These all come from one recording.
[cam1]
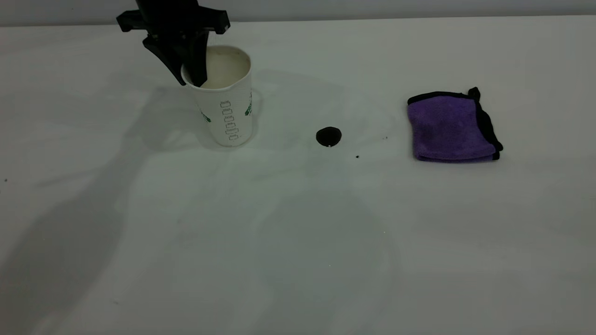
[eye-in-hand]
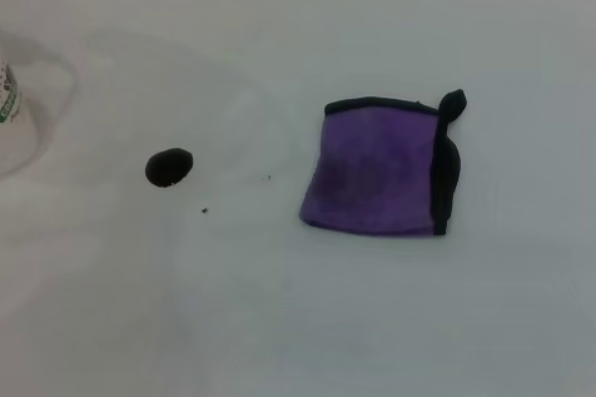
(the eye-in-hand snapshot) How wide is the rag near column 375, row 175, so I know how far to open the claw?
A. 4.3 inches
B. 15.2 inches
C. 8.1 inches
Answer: A
